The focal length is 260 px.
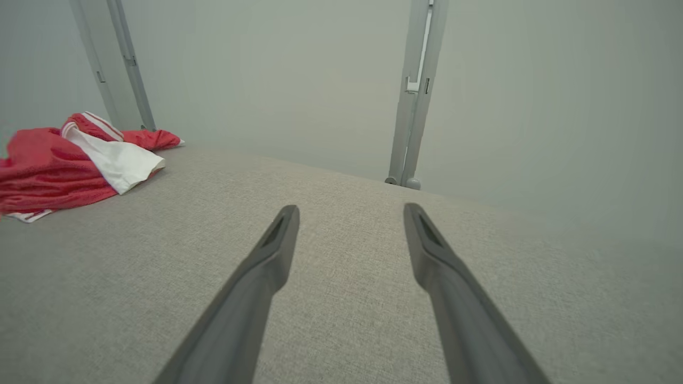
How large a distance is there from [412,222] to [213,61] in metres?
0.93

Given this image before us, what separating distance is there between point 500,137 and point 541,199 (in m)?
0.19

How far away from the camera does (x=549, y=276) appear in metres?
0.27

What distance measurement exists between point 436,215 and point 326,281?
191 millimetres

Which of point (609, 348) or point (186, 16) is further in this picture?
point (186, 16)

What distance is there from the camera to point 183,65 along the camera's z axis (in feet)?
2.83

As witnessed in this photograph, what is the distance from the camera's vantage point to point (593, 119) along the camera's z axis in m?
0.52

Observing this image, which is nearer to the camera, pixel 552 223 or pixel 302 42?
pixel 552 223

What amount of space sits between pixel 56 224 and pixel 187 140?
30.83 inches

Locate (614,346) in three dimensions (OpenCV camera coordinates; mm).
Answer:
(225, 127, 202)

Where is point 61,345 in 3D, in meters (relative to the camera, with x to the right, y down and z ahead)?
(-0.218, 0.121, 0.192)

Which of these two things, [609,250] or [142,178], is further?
[142,178]

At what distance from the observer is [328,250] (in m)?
0.28

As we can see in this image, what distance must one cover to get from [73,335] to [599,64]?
84.5cm

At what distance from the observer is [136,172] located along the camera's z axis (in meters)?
0.38

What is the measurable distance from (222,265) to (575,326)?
32.3 centimetres

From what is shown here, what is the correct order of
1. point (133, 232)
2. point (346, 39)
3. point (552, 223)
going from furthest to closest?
point (346, 39), point (552, 223), point (133, 232)

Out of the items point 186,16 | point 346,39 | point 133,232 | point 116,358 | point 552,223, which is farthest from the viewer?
point 186,16

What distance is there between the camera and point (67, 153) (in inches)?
12.99

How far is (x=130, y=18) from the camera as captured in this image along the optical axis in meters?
0.86

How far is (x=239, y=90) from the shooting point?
32.26 inches

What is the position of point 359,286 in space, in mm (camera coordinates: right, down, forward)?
(18, 88, 242)

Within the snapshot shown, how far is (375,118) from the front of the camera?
0.69 m
